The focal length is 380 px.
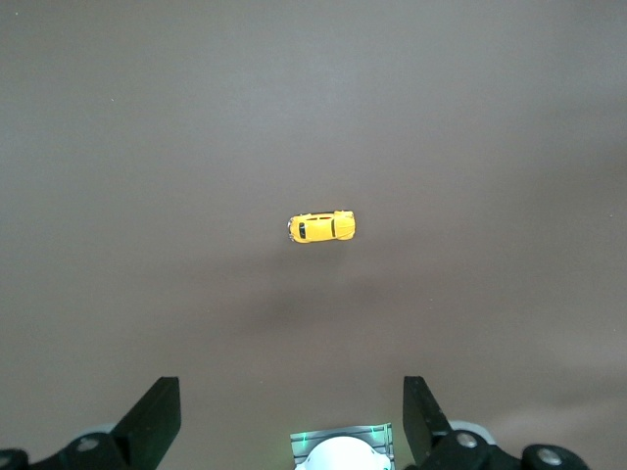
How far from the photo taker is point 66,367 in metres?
0.67

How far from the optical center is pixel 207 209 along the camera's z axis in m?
0.62

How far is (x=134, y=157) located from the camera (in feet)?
1.97

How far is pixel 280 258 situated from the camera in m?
0.65

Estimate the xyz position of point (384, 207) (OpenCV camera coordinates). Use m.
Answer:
(0.113, -0.054, 0.632)

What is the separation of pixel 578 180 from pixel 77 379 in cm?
94.2

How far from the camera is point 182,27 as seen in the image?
56.1cm

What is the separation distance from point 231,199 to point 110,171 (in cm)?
19.7

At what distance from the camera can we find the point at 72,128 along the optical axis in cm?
58.7

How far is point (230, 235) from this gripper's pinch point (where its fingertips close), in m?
0.49

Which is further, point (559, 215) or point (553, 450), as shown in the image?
point (559, 215)

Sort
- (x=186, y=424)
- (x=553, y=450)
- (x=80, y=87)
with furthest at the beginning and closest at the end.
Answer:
1. (x=186, y=424)
2. (x=80, y=87)
3. (x=553, y=450)

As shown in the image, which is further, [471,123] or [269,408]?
[269,408]

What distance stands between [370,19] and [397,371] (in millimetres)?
595

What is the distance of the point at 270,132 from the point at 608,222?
1.958 ft

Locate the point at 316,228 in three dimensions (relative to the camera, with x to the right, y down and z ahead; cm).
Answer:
(0.1, -1.7, 60.1)

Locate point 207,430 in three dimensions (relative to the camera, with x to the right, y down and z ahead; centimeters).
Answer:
(-20.6, 36.1, 71.2)

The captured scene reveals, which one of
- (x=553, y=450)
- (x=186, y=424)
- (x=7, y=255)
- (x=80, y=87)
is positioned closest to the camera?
(x=553, y=450)

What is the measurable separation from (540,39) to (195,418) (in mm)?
871

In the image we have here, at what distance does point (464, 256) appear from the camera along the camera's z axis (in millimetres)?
655

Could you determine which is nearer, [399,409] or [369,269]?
[369,269]

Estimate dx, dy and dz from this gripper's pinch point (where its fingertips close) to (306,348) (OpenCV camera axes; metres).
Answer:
(-0.008, 0.133, 0.518)

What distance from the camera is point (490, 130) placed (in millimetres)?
610

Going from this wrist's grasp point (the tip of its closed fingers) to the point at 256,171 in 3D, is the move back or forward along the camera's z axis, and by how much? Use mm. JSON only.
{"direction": "forward", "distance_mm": 447}

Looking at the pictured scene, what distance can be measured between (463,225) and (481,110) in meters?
0.19

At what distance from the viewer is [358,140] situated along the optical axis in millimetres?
607

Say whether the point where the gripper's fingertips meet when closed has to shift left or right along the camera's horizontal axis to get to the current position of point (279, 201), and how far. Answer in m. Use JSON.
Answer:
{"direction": "left", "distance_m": 0.050}
